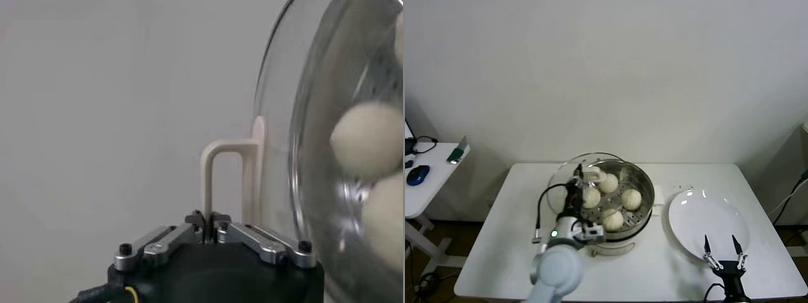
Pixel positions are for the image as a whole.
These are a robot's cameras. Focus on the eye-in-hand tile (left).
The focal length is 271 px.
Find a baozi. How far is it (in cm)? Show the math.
Position in the image: (368, 138)
Opposite edges: (357, 176), (381, 104)
Apparent size = √((381 - 357)² + (176 - 104)²) = 76 px
Real size ≈ 7.6 cm
Distance = focal length · real size / apparent size = 271 · 7.6 / 76 = 27.1 cm
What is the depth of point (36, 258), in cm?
54.4
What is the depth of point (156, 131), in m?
0.531
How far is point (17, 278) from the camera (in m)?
0.546
